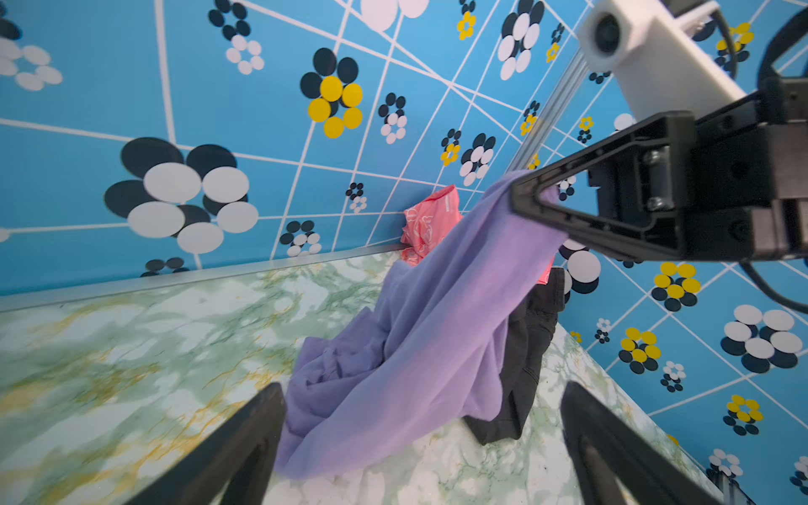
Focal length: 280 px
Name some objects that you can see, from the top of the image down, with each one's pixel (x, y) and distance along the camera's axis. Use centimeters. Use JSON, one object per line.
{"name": "red cloth", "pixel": [429, 221], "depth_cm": 59.2}
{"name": "black cloth", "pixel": [532, 324], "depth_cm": 62.5}

